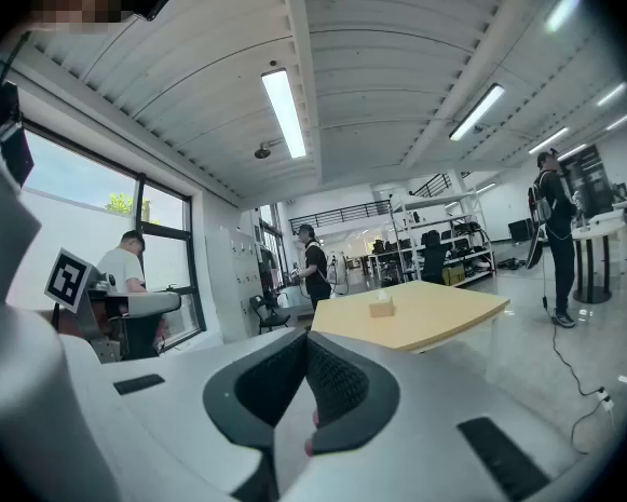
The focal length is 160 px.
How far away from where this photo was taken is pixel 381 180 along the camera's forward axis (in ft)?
10.37

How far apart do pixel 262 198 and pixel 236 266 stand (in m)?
1.77

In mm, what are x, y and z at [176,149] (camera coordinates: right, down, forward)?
(-1768, -1312, 1525)

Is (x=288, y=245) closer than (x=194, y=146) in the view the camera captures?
No

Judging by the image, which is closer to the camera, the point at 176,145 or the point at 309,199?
the point at 176,145

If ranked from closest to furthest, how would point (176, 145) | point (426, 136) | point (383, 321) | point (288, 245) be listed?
point (383, 321), point (176, 145), point (426, 136), point (288, 245)

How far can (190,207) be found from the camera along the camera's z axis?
2221 mm

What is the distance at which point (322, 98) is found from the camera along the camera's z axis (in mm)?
1420

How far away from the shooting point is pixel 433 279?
189.9 centimetres

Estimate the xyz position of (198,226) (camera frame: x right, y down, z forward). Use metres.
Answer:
(-1.772, -0.380, 2.188)

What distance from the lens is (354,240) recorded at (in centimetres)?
561.3

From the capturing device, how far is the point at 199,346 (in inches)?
65.97

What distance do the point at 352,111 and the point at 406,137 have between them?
123.8cm

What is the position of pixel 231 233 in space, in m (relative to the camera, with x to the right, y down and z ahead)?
(-1.186, -0.249, 2.209)

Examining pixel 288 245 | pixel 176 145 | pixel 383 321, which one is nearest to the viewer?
pixel 383 321

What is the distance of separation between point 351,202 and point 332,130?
3417mm

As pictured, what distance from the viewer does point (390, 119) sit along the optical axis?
180.2 cm

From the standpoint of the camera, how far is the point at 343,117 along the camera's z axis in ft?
5.70

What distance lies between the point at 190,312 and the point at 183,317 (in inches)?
5.57

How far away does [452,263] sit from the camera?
8.620 ft

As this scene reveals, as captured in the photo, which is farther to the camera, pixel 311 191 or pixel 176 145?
pixel 311 191

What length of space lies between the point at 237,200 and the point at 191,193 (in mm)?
1151

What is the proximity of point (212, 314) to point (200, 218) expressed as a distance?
4.798ft
